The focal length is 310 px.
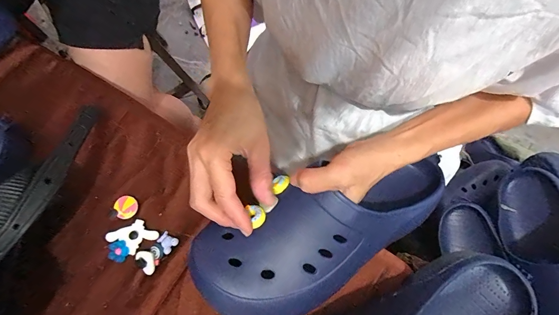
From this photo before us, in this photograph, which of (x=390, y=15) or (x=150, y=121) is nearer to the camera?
(x=390, y=15)

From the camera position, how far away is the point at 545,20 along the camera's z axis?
0.661 feet

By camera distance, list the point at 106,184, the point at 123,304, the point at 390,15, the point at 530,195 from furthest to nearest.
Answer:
1. the point at 530,195
2. the point at 106,184
3. the point at 123,304
4. the point at 390,15

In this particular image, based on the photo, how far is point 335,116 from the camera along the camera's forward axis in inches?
16.21

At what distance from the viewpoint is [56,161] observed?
0.33 metres

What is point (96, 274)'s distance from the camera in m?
0.36

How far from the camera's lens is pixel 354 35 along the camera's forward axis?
0.27 meters

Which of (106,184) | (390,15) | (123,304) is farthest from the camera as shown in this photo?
(106,184)

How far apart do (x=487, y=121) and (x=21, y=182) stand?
0.47 metres

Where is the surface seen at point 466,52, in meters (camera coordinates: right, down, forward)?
(0.144, -0.081, 0.237)

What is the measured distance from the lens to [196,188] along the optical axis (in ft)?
0.88

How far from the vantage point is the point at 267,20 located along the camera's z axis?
1.170ft

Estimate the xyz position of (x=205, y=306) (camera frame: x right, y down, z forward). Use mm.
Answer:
(-83, 168, 346)

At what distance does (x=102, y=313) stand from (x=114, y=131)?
0.22 m

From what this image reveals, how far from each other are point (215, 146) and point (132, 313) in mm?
236

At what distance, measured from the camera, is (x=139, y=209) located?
1.253 feet

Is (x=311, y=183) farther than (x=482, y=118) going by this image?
No

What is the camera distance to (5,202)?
29.9cm

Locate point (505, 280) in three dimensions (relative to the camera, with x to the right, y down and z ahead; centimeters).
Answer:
(23.4, 12.7, 31.7)

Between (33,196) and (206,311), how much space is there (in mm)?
216

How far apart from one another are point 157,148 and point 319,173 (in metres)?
0.24

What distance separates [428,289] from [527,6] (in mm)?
248

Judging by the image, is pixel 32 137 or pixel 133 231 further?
pixel 32 137
